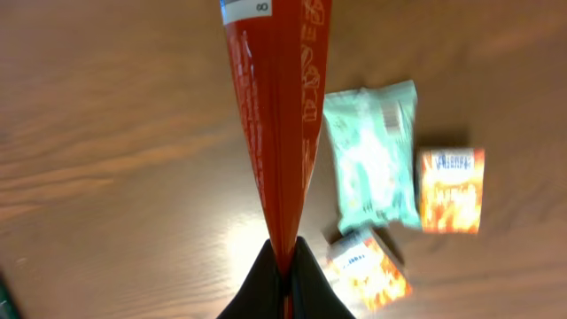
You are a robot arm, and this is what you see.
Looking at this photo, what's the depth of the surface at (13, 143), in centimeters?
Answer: It's about 30.8 centimeters away.
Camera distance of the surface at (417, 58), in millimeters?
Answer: Depth: 265 millimeters.
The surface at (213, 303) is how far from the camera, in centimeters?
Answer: About 33.0 centimeters from the camera.
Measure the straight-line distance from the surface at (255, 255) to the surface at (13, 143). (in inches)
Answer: Best guess: 11.4 inches.
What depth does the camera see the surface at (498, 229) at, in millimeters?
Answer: Roughly 291 millimeters from the viewpoint.
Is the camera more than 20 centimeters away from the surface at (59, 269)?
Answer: yes
